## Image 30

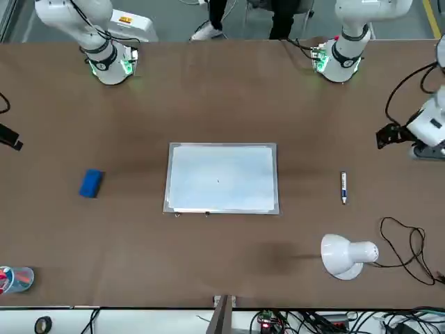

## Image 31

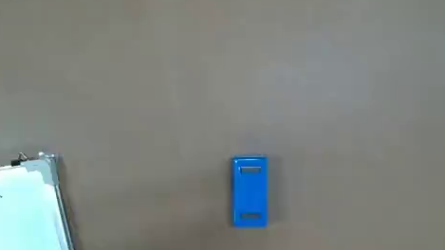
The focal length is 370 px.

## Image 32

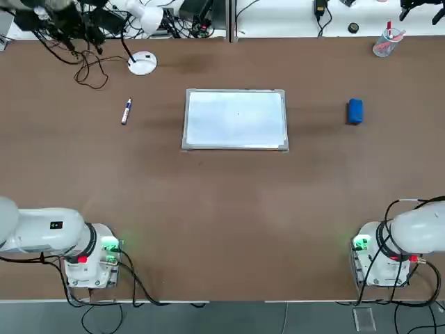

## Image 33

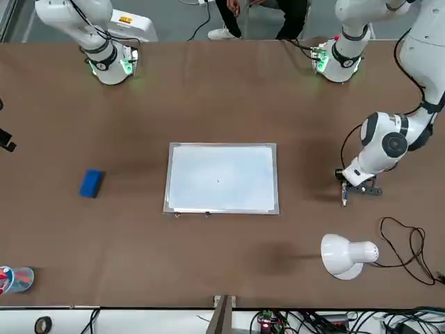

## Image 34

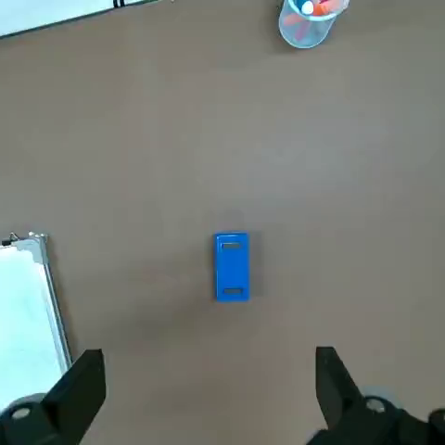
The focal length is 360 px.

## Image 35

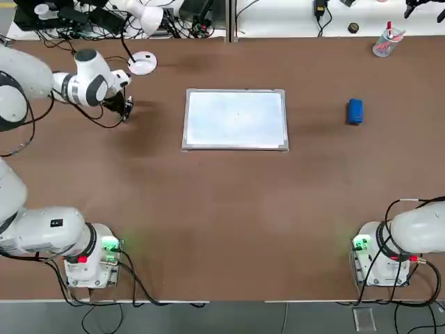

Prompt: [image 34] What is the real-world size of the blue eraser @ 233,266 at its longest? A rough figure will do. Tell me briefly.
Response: around 11 centimetres

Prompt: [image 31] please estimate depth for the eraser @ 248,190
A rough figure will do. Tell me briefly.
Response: Looks like 56 centimetres.

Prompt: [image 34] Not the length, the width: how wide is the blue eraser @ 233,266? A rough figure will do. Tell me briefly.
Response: The blue eraser @ 233,266: about 5 centimetres.

